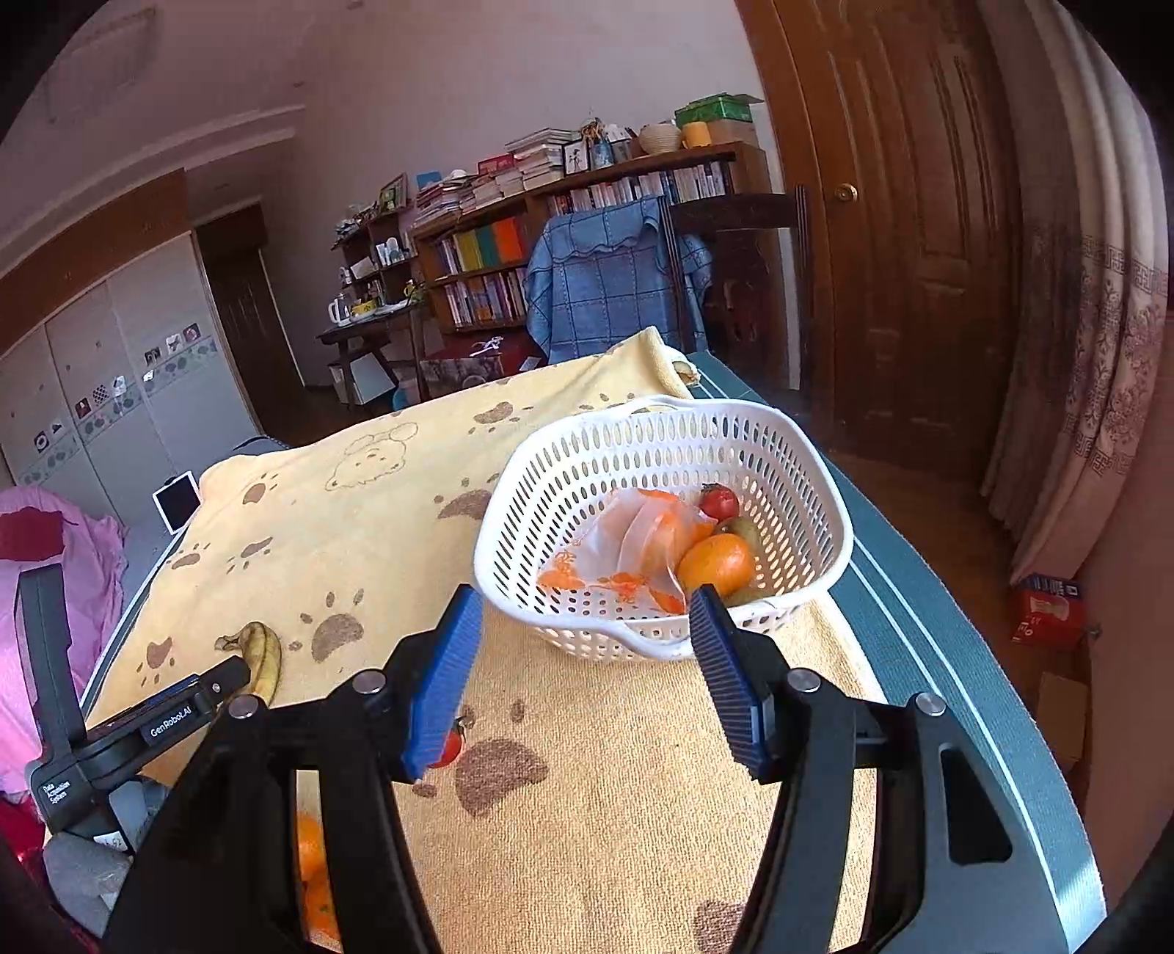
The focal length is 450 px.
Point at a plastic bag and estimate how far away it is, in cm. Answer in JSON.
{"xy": [629, 548], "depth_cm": 22.2}
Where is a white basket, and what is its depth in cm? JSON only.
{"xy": [556, 481], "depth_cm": 28.6}
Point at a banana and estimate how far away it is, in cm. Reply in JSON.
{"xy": [258, 643], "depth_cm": 23.1}
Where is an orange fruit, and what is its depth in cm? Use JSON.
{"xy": [723, 561], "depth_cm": 21.2}
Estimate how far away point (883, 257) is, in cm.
101.9
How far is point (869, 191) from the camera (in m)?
0.928
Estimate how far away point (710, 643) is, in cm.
9.7
